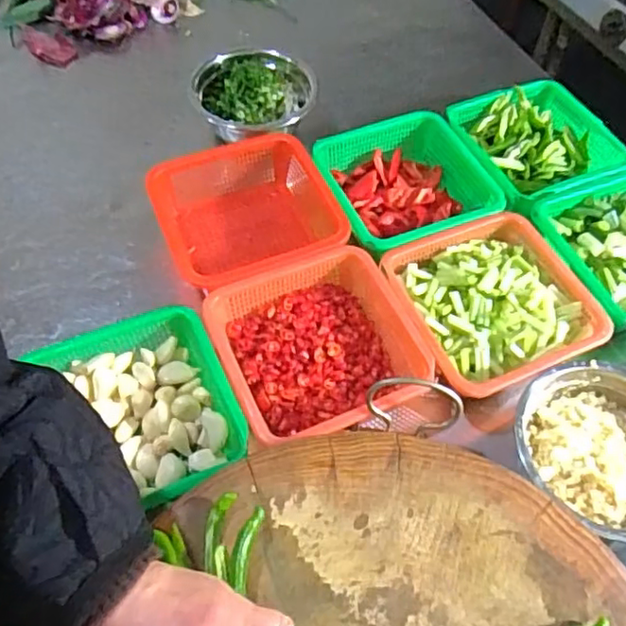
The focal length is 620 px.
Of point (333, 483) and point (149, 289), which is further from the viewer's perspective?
point (149, 289)

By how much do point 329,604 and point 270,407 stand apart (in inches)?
7.47

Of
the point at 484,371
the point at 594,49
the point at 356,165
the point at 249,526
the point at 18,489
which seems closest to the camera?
the point at 18,489

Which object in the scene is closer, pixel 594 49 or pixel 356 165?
pixel 356 165

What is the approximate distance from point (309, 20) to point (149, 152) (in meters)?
0.388

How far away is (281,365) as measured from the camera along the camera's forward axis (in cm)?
58.2

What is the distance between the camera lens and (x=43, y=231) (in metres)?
0.697

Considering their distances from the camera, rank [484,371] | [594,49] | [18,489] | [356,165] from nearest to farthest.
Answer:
1. [18,489]
2. [484,371]
3. [356,165]
4. [594,49]

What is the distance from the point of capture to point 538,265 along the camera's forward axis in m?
0.626

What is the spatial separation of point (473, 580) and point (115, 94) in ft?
2.381

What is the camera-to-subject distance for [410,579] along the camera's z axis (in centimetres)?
43.3

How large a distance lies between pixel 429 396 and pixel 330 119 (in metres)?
0.452

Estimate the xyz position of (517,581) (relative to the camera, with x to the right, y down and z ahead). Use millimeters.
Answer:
(144, 188, 435)

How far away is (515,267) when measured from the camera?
0.617m

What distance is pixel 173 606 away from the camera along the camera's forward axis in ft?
1.129

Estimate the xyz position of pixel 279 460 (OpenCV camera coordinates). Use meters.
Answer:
(-0.026, 0.114, 0.476)

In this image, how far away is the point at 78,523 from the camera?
0.339 meters

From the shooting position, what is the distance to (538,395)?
551 mm

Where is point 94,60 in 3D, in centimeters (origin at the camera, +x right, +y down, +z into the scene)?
(-30.5, -35.2, 86.3)

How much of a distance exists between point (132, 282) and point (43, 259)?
10.5 centimetres

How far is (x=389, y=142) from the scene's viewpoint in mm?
736

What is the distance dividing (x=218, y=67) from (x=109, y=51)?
211 millimetres

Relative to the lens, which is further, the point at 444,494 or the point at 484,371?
the point at 484,371
